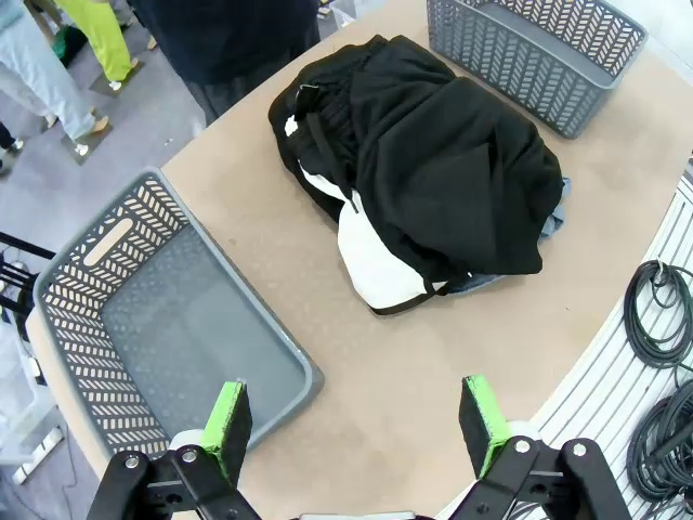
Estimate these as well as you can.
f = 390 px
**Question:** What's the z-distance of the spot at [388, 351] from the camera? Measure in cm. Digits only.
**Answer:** 42.1

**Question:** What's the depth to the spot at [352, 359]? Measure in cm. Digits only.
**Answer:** 42.4

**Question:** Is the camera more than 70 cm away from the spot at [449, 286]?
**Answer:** No

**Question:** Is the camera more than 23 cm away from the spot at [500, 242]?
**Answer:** Yes

